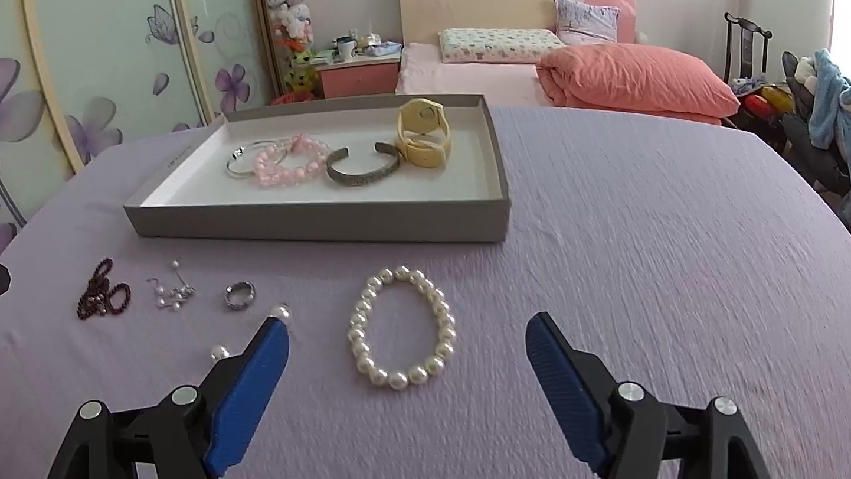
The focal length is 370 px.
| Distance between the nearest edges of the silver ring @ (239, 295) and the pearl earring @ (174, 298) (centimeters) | 2.8 |
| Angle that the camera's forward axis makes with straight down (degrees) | 48 |
